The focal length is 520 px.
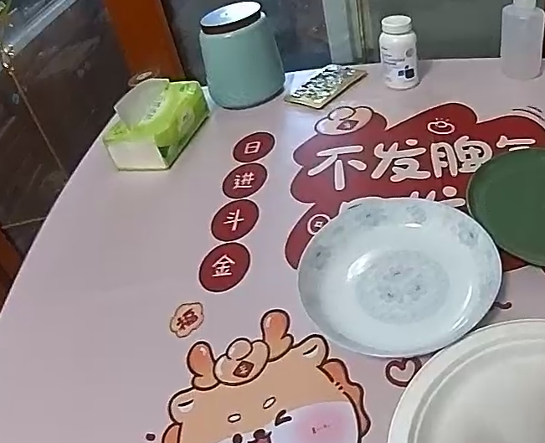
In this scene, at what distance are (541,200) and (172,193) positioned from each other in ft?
1.437

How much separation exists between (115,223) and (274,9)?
16.17 inches

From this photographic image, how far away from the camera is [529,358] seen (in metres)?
0.361

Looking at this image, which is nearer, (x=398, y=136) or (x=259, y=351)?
(x=259, y=351)

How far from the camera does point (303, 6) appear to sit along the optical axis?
773 mm

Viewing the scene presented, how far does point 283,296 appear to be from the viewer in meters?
0.485

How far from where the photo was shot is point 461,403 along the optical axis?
1.167 ft

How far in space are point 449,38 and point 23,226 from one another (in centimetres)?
110.0

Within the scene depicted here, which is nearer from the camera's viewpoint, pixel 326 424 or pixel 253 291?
pixel 326 424

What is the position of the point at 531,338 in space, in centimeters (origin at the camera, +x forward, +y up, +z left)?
(36.9, -9.2, -20.7)

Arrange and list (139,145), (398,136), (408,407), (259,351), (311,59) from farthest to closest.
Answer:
1. (311,59)
2. (139,145)
3. (398,136)
4. (259,351)
5. (408,407)

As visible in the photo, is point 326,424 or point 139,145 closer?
point 326,424

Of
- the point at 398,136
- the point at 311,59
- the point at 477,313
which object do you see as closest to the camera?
the point at 477,313

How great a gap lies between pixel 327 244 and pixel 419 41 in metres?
0.471

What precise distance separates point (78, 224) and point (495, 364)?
546 mm

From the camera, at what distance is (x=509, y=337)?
0.373 metres

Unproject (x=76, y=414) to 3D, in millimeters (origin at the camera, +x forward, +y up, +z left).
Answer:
(450, -173, 199)

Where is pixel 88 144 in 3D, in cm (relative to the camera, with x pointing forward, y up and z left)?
(106.6, 17.5, 40.5)

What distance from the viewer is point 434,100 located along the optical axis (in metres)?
0.668

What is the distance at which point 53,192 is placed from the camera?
3.845 ft

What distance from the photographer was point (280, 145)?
66.7 cm

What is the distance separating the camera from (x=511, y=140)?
1.882ft

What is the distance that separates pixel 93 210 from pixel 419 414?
508mm
